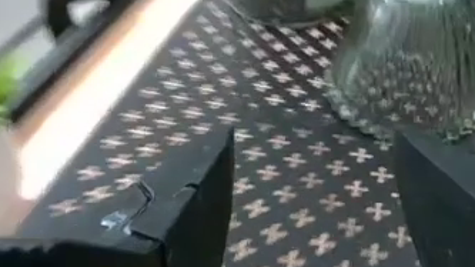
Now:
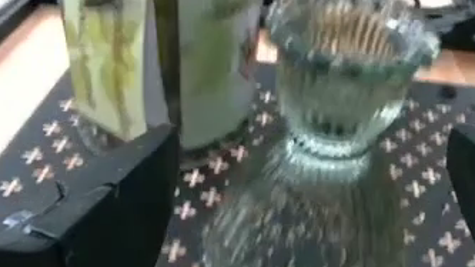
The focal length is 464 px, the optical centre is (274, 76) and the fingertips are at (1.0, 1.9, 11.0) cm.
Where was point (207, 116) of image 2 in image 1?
out of view
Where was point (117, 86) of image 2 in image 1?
out of view
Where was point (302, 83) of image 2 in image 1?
out of view
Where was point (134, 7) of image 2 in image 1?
out of view
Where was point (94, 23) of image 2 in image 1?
out of view
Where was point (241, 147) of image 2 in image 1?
[350, 16]
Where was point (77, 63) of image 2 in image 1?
out of view
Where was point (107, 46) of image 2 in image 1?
out of view
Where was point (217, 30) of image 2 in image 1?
out of view
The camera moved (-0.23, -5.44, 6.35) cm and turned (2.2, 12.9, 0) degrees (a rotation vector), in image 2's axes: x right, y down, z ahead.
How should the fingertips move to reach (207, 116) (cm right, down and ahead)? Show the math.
In image 1: out of view, so can't triangulate
Depth ≈ 17.7 cm
Right of the camera = (x - centre x) · depth / focal length = (207 - 274) · 17.7 / 464 = -2.6 cm
Down from the camera = (y - centre y) · depth / focal length = (116 - 76) · 17.7 / 464 = 1.5 cm
Offset = (right, down, depth) - fingertips = (-2.6, 1.5, 17.7) - (1.0, 1.9, 11.0) = (-3.6, -0.4, 6.7) cm
Would closing now pinch that exact spot? no
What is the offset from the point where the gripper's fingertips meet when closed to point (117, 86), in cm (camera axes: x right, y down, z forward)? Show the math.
In image 1: out of view, so can't triangulate
Depth ≈ 14.2 cm
Right of the camera = (x - centre x) · depth / focal length = (117 - 274) · 14.2 / 464 = -4.8 cm
Down from the camera = (y - centre y) · depth / focal length = (86 - 76) · 14.2 / 464 = 0.3 cm
Offset = (right, down, depth) - fingertips = (-4.8, 0.3, 14.2) - (1.0, 1.9, 11.0) = (-5.8, -1.6, 3.2) cm
Would closing now pinch that exact spot? no
